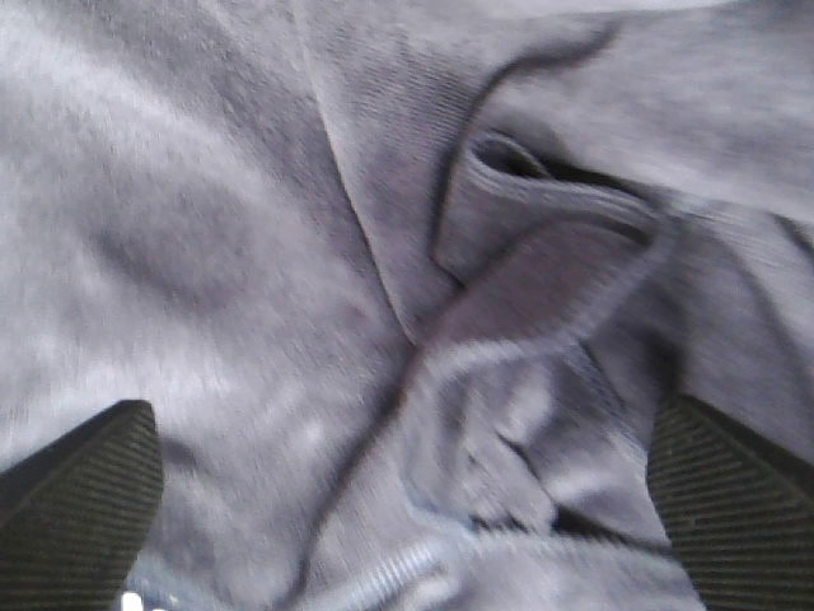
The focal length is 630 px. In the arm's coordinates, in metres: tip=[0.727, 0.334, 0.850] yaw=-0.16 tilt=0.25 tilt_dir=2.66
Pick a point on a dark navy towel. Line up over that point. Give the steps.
Dark navy towel: pixel (319, 255)
Spot straight below the gripper: (455, 319)
Error right in the image ≈ -0.043 m
Error up in the image ≈ 0.017 m
Image right, in the arm's axes = (cos(yaw), sin(yaw)) = (cos(-0.16), sin(-0.16)) = (0.987, -0.159)
Image up, in the arm's axes = (-sin(yaw), cos(yaw)) = (0.159, 0.987)
Move = error right * image right + error up * image up = -0.043 * (0.987, -0.159) + 0.017 * (0.159, 0.987) = (-0.040, 0.024) m
Target = tip + move = (0.727, 0.334) + (-0.040, 0.024) = (0.687, 0.358) m
Distance to move = sqrt((-0.040)^2 + 0.024^2) = 0.047 m
Lined up before moving (within 0.02 m)? 0.047 >= 0.02, so no
